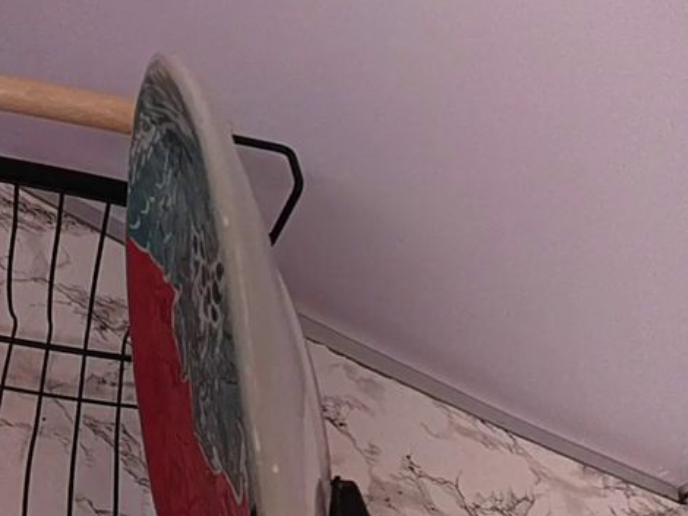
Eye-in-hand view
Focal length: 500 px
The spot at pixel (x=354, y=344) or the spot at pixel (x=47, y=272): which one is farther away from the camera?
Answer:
the spot at pixel (x=354, y=344)
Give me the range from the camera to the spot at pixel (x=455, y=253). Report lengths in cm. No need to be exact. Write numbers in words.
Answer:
forty centimetres
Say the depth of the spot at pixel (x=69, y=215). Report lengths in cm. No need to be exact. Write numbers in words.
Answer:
forty-one centimetres
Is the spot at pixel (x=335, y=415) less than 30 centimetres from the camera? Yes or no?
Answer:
no
